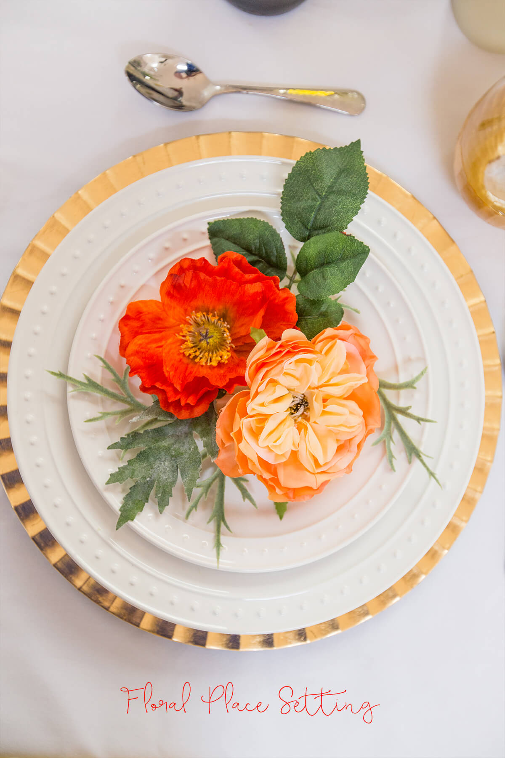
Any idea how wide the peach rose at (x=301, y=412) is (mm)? The true width of the peach rose at (x=301, y=412) is 97 millimeters.
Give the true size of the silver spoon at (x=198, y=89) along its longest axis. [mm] In the real world, the longest dimension of the silver spoon at (x=198, y=89) is about 181 millimeters.
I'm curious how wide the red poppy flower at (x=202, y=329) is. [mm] A gripper closing on the red poppy flower at (x=202, y=329) needs an opening of about 100 millimeters.
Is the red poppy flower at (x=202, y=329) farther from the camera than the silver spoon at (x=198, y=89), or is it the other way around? Between the red poppy flower at (x=202, y=329) and the silver spoon at (x=198, y=89), the one lying at greater depth is the silver spoon.
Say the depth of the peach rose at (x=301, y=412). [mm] The scene depth at the peach rose at (x=301, y=412) is 306 millimeters.
